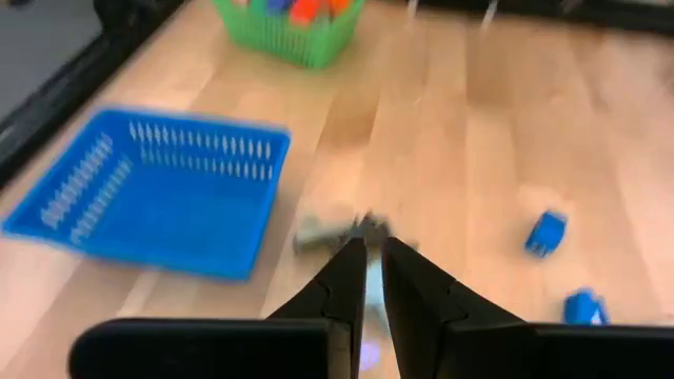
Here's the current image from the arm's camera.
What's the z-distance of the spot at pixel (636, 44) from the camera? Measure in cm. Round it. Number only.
46
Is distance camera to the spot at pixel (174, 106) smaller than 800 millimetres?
yes
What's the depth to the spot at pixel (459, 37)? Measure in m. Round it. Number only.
0.45
